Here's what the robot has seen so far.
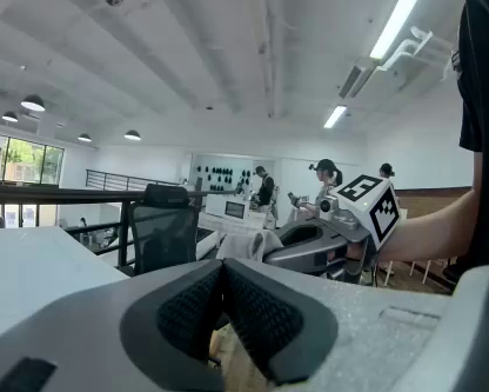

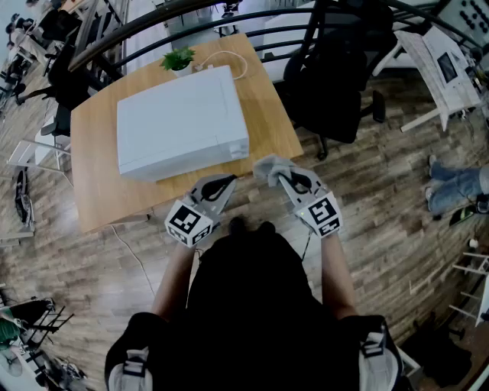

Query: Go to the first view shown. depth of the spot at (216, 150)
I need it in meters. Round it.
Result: 5.2
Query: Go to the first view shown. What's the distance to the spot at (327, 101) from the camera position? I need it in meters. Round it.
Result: 3.9
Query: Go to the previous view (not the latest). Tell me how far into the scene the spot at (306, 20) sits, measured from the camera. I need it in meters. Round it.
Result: 1.7
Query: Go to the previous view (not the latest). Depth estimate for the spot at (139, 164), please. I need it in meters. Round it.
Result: 5.4
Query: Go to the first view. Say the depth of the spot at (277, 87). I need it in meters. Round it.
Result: 3.4
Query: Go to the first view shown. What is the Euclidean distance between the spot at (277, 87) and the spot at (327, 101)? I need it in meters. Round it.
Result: 1.4
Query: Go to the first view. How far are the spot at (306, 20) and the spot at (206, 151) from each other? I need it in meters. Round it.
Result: 4.2
